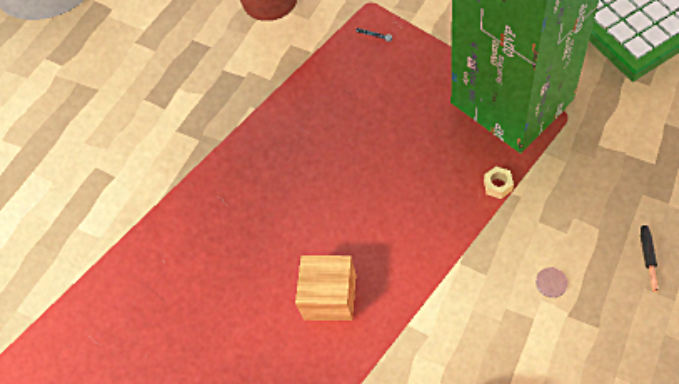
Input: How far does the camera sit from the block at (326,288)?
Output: 48.8 cm
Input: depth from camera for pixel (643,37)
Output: 57.5 cm
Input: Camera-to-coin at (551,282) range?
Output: 50.2 cm
